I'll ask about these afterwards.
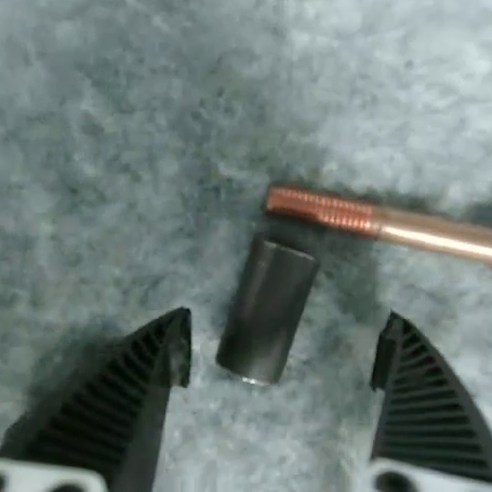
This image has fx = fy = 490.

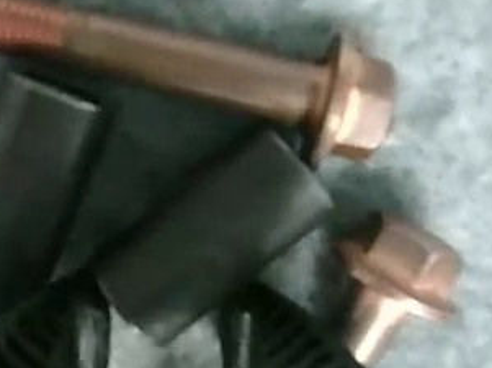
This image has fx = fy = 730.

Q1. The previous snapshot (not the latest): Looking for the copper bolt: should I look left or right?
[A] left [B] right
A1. B

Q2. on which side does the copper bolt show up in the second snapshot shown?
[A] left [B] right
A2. A

